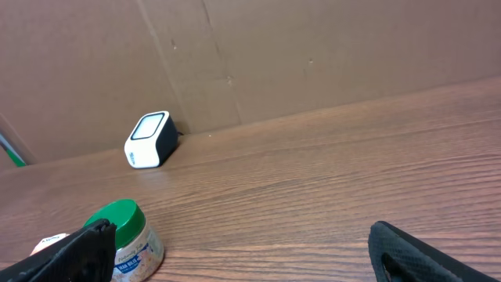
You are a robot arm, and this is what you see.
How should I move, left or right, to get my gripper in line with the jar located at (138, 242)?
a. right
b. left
b.
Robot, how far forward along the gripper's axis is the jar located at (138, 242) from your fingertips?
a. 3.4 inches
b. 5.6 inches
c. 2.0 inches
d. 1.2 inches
b.
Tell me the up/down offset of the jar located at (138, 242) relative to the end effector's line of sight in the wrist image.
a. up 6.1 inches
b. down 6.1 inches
b.
